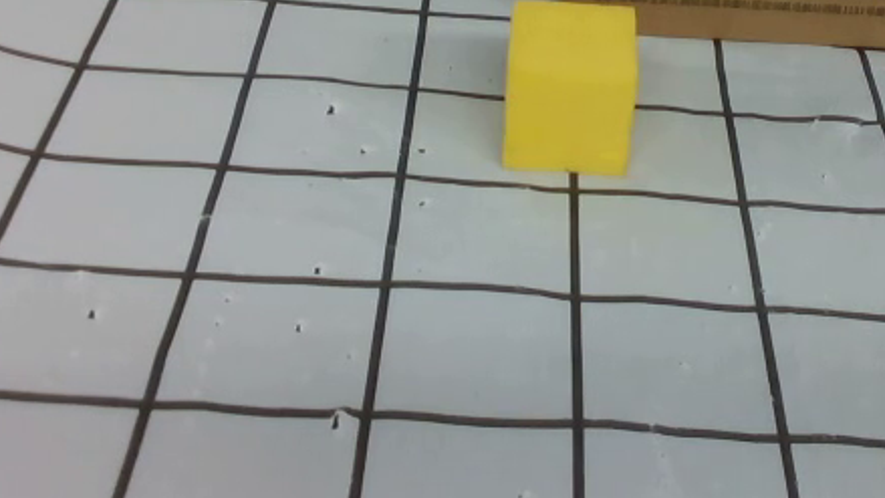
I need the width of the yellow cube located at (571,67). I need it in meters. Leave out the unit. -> 0.035
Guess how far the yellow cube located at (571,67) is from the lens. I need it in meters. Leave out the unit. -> 0.330
